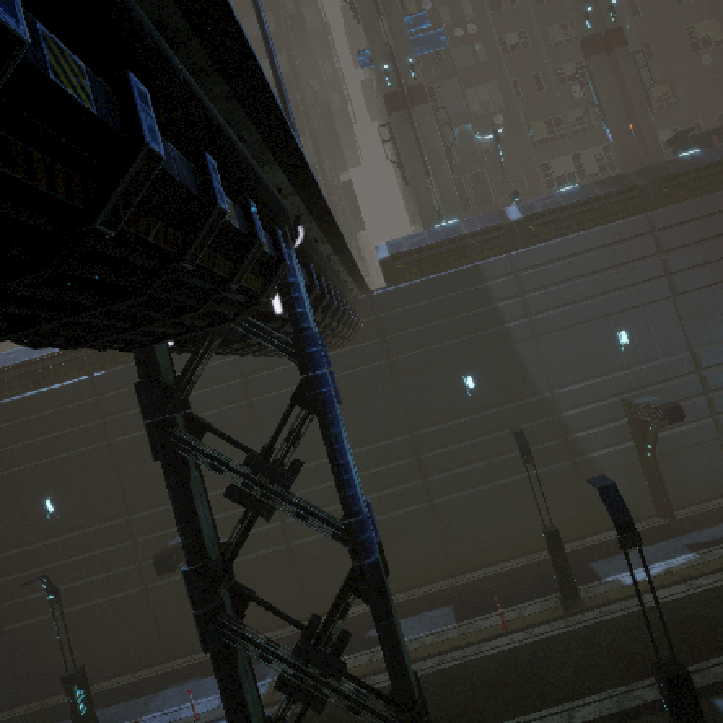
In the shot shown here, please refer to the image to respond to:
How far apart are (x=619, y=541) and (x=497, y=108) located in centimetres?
3058

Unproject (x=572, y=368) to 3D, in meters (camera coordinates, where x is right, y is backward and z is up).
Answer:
(8.78, -20.95, -0.25)

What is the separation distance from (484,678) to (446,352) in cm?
1117

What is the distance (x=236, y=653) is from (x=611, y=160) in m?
33.8

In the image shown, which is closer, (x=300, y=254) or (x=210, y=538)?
(x=210, y=538)

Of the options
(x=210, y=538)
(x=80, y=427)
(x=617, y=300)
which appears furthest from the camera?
(x=80, y=427)

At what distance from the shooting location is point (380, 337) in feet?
71.0

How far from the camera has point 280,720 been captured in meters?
9.21

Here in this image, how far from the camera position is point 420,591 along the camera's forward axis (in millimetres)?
20990

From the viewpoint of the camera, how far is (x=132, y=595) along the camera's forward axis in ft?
73.3

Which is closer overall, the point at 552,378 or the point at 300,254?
the point at 300,254

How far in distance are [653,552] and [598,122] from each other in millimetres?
26316

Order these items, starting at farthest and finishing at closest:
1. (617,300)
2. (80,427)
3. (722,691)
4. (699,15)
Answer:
(699,15)
(80,427)
(617,300)
(722,691)

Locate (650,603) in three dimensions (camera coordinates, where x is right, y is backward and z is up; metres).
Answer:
(8.56, -15.21, -7.06)

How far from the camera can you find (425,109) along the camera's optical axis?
25.6 m

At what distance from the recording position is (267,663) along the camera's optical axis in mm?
8455

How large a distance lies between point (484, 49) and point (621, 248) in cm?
1964

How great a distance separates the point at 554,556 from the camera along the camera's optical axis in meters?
16.2

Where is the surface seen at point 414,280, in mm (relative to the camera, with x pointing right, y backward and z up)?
(2286, -21390, 3414)

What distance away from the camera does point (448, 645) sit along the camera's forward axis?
16.6 metres

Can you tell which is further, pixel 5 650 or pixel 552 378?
pixel 5 650

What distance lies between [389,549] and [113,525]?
1123 cm

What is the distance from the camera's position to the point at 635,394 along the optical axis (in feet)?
66.3
